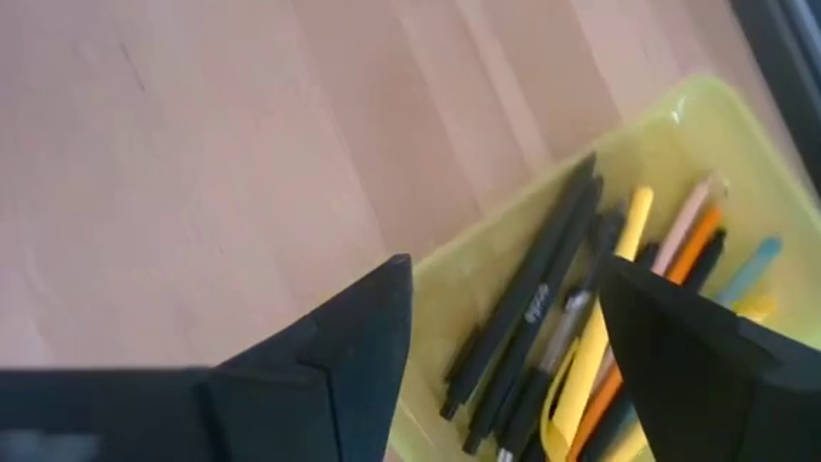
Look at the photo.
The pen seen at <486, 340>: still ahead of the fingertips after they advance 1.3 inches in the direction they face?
Yes.
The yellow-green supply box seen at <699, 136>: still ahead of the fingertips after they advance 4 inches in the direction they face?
Yes.
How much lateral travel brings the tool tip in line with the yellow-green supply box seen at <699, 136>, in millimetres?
My estimate is 120 millimetres right.
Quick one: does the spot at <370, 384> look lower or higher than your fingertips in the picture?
The spot at <370, 384> is lower in the picture.
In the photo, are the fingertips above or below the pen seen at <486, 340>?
In the photo, the fingertips are above the pen seen at <486, 340>.
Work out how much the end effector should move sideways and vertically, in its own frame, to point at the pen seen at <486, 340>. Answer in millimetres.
Move the gripper 4 millimetres right and 72 millimetres down.
